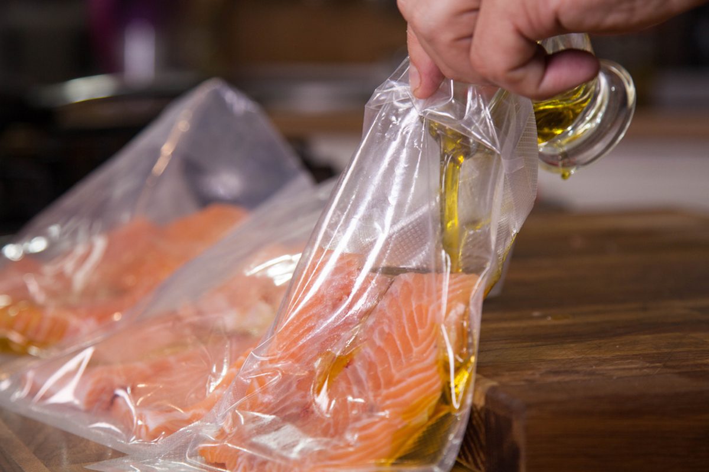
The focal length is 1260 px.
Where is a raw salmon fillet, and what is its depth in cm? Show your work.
Pixel: (169, 357)
Opposite edges: (47, 406), (298, 253)
Apparent size = sqrt((298 - 47)^2 + (406 - 253)^2) = 294 px
Actual size ≈ 15.5 cm
Depth = focal length * actual size / apparent size = 1260 * 15.5 / 294 = 66.4 cm
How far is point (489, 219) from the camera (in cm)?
58.1
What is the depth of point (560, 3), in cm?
51.3
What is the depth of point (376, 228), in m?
0.589
